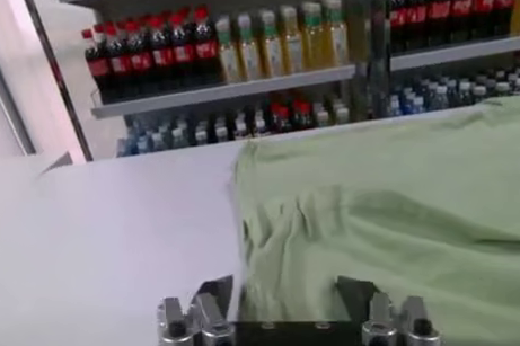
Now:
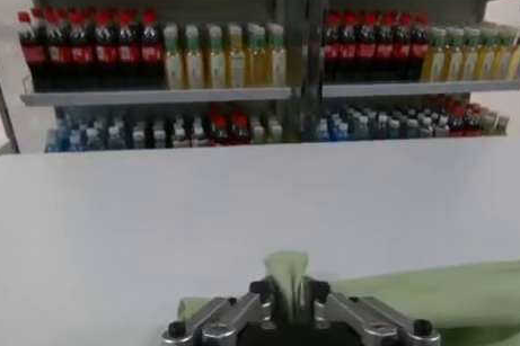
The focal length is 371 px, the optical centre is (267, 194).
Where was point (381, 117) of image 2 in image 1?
[463, 85]
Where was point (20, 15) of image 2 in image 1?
[84, 32]
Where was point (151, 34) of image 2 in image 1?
[204, 30]
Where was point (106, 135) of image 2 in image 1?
[171, 138]
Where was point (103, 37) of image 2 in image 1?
[158, 41]
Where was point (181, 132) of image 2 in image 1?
[242, 127]
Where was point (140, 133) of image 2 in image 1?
[202, 132]
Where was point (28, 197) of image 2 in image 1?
[74, 211]
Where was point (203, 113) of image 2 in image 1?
[264, 105]
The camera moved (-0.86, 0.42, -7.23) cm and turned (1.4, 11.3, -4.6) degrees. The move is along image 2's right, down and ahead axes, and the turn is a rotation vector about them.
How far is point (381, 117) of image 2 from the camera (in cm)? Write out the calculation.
In image 1: (463, 85)
Lens distortion: small
Without the rotation = (463, 85) rotated by (-1.4, -11.3, 4.6) degrees = (383, 115)
Disparity in x = 383 − 381 = 2 px, too small to triangulate
Depth ≈ 148.3 cm
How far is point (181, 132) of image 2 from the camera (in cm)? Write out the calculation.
In image 1: (242, 127)
Lens distortion: small
Without the rotation = (242, 127) rotated by (-1.4, -11.3, 4.6) degrees = (172, 130)
Disparity in x = 172 − 181 = -9 px, too small to triangulate
Depth ≈ 135.2 cm
